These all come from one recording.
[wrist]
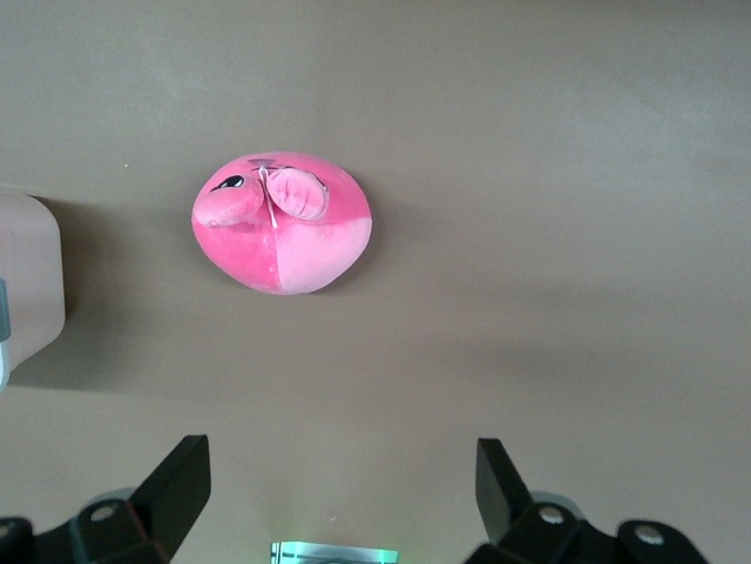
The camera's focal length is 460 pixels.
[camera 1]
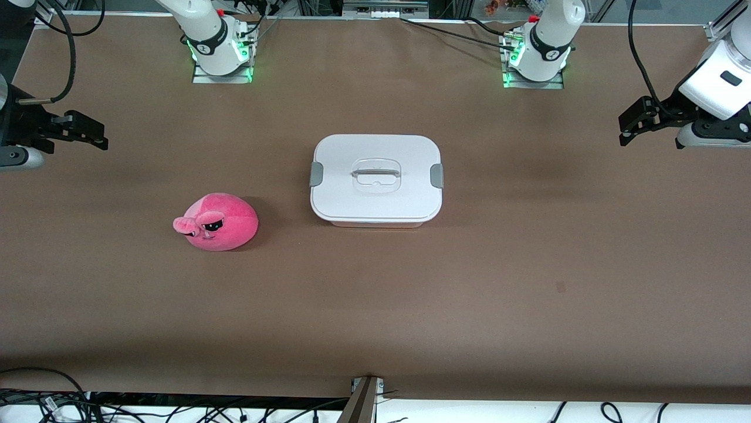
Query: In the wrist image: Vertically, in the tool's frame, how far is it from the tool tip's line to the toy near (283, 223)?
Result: Up: 8.5 centimetres.
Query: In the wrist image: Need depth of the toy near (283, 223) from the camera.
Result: Around 42.3 centimetres.
